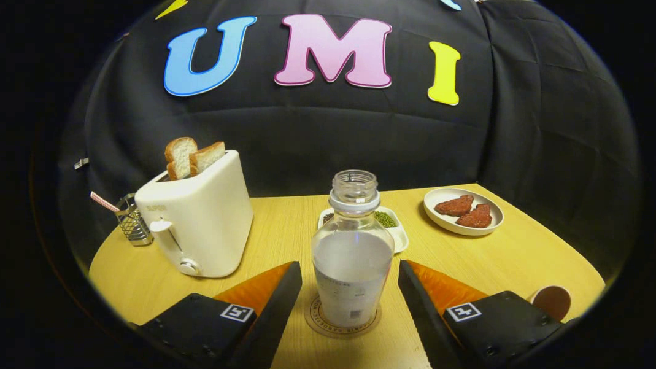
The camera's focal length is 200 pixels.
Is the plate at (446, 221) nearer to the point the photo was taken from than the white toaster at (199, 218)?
no
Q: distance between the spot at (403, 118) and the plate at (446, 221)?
Measured in 3D, the distance from the spot at (403, 118) to the plate at (446, 221) is 41.0 cm.
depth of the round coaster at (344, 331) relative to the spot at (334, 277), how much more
How much farther the round coaster at (344, 331) is than the spot at (334, 277) from the camera: 4.0 cm.
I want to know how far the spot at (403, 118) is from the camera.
From where the picture was taken, the spot at (403, 118) is about 57.2 cm away.
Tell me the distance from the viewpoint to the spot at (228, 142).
The camera depth at the spot at (228, 142) is 49.4 cm.
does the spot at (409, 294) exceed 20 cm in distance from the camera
no
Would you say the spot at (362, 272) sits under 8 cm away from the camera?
no
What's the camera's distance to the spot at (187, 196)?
In this image, the depth of the spot at (187, 196) is roughly 17.6 cm.
